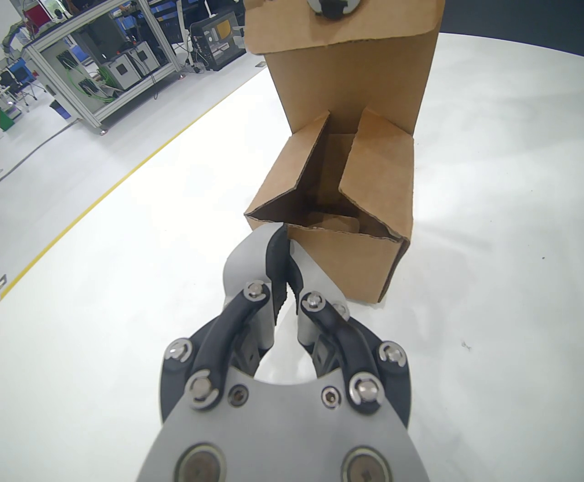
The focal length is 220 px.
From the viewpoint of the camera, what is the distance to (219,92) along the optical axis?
202.1 centimetres

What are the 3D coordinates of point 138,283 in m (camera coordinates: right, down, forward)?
(-0.158, 0.043, 0.230)

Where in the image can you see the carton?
(347, 192)

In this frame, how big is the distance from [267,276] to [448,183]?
0.674 ft

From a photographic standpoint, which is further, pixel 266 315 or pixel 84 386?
pixel 84 386

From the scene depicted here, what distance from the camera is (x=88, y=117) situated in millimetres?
2056

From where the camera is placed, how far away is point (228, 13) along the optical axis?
7.185 ft

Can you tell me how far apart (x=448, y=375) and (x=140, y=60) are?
10.903 ft

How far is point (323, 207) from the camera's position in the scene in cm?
20.8

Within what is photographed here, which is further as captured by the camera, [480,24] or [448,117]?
[480,24]

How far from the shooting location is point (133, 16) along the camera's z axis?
7.594 feet

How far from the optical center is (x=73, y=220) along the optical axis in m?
1.529

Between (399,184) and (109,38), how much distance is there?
3.757 metres

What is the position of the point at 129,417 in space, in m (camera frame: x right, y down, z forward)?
(-0.122, 0.136, 0.159)

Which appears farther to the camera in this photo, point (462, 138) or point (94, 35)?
point (94, 35)

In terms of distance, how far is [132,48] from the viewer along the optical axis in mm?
2119

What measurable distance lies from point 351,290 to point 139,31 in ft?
12.094

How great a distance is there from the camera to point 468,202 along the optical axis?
0.603 feet
